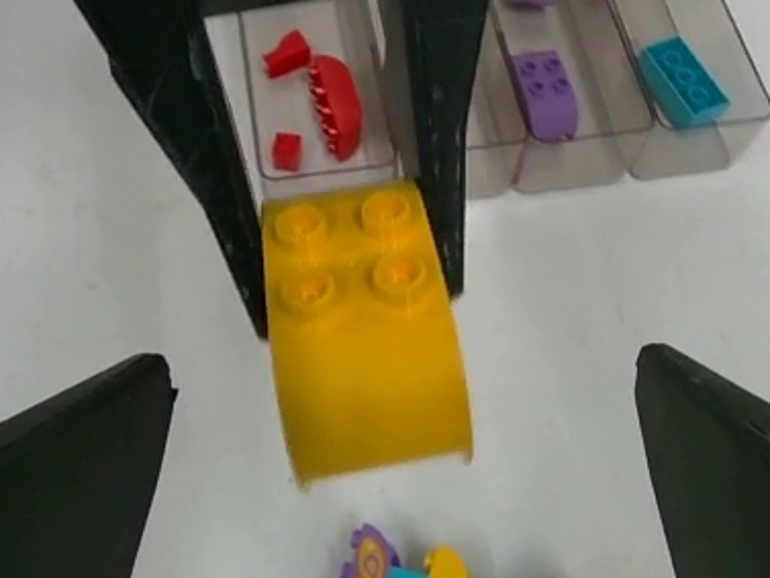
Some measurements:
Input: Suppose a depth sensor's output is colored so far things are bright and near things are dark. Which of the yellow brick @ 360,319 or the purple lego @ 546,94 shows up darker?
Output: the yellow brick
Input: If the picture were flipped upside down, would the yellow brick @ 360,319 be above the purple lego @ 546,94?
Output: yes
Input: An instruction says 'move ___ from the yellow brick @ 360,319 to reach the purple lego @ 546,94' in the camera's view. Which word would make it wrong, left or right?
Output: left
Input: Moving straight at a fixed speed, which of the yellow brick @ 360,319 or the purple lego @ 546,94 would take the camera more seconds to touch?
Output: the purple lego
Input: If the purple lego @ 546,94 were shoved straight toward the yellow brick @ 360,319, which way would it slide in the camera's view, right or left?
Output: left
